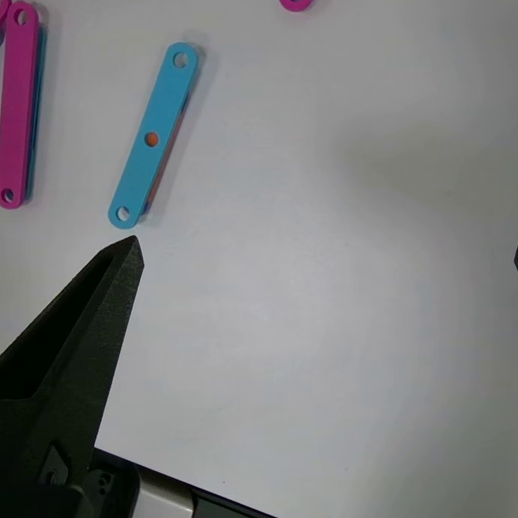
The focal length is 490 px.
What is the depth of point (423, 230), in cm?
29.6
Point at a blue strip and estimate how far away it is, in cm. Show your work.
Pixel: (177, 77)
Edge pixels: (120, 227), (188, 45)
Size in the image = √((188 - 120)² + (227 - 45)²) = 194 px
Physical size ≈ 11.8 cm
Distance from the camera = focal length · physical size / size in the image = 490 · 11.8 / 194 = 29.8 cm
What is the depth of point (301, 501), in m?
0.335
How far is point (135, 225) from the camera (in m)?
0.324
